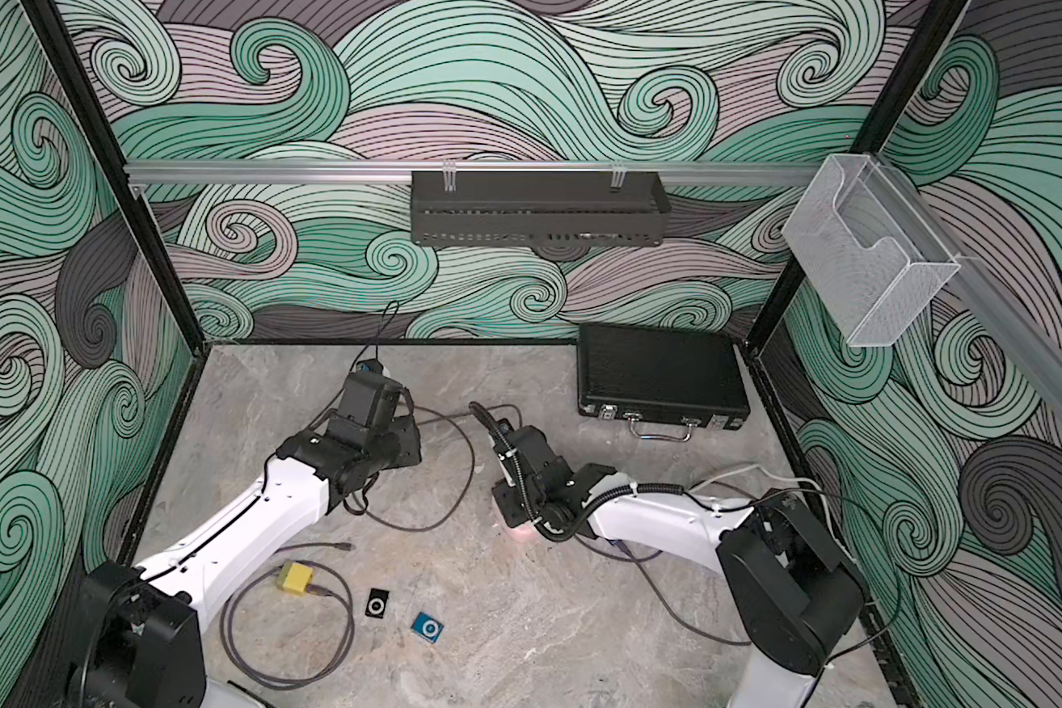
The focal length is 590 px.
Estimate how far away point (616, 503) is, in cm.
61.7
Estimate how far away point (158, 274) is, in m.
1.109
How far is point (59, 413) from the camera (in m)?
0.849
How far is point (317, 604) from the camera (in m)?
0.884
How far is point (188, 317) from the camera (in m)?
1.210
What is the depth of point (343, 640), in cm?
84.7
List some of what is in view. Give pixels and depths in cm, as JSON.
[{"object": "black mp3 player", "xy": [377, 600], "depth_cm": 87.5}, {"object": "blue mp3 player", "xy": [428, 626], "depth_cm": 85.2}, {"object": "yellow charger adapter", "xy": [297, 575], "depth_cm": 89.1}]
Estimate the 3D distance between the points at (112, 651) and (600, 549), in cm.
69.3
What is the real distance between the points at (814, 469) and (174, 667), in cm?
110.1
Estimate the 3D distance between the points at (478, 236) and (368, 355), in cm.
34.3
